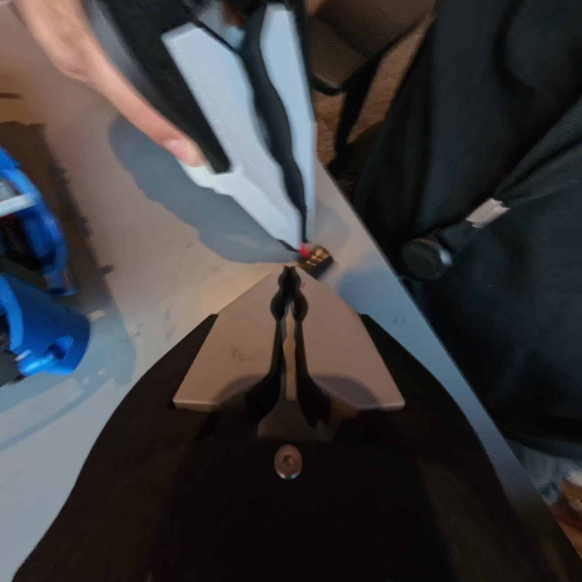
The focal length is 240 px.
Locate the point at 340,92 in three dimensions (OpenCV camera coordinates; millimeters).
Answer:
(54, -217, 266)

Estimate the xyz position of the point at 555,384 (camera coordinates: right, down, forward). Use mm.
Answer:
(160, 57, 148)

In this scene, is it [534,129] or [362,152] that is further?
[362,152]

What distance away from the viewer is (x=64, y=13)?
3.24 inches

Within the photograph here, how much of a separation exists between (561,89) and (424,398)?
0.157 m

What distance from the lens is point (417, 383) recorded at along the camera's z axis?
6.9 cm

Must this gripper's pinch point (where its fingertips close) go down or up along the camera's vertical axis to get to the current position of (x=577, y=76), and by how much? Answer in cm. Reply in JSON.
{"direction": "up", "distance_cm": 8.0}

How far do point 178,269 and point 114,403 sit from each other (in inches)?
3.16

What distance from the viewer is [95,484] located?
0.163 feet

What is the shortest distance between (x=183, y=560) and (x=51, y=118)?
0.260 meters

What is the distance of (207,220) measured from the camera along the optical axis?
166 mm

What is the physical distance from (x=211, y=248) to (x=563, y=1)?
0.666 feet

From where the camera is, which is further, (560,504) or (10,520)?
(560,504)

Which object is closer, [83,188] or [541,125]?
[541,125]

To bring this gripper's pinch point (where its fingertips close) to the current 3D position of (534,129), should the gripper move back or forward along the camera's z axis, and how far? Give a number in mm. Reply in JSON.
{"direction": "back", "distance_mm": 31}

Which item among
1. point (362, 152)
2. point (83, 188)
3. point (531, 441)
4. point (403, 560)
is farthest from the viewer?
point (362, 152)

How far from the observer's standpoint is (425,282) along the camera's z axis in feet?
0.571

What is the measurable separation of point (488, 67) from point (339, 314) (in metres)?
0.157

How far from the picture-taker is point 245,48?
10.1cm

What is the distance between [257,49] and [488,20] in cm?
12.5

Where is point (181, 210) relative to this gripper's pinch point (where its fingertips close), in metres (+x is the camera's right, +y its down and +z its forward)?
(-0.074, -0.040, 0.013)

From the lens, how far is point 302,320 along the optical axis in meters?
0.101

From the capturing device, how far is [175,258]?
6.13 inches

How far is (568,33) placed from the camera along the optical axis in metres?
0.107

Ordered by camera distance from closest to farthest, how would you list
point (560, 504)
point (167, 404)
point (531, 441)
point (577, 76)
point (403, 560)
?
point (403, 560) → point (167, 404) → point (577, 76) → point (531, 441) → point (560, 504)

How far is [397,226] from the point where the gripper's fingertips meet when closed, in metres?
0.093

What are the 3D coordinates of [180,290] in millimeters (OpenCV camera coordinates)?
(-68, 0, 150)
